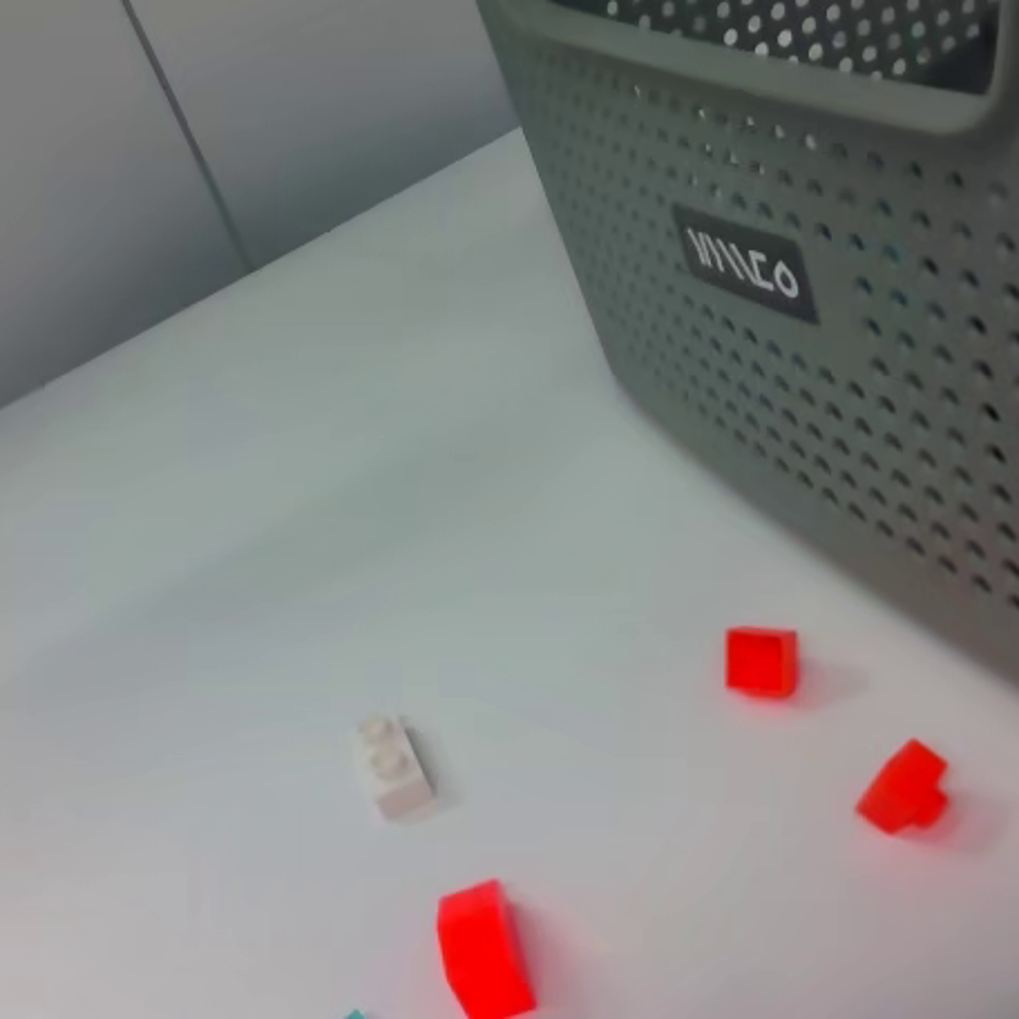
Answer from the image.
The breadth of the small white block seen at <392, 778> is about 0.018 meters.
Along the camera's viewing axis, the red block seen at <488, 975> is 0.307 meters out.
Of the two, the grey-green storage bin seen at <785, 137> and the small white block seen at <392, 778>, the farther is the small white block.
